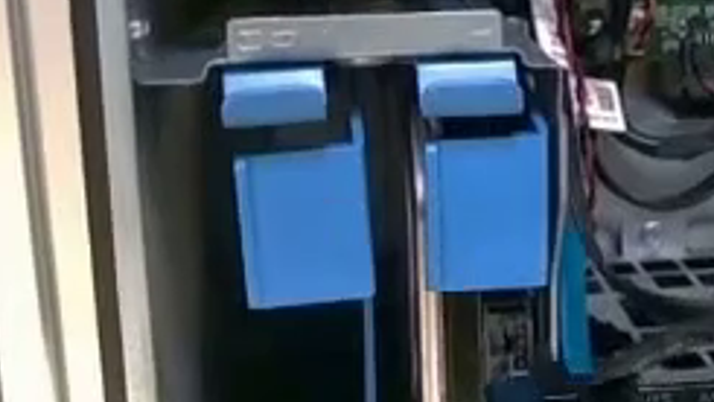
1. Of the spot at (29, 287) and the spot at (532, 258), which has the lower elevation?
the spot at (29, 287)
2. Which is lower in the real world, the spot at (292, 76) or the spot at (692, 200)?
the spot at (692, 200)
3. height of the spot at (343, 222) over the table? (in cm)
~14.5 cm
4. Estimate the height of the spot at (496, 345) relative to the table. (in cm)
~14.0 cm
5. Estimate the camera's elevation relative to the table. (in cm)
~33.1 cm
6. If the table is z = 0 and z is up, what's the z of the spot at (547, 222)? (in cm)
~14.4 cm
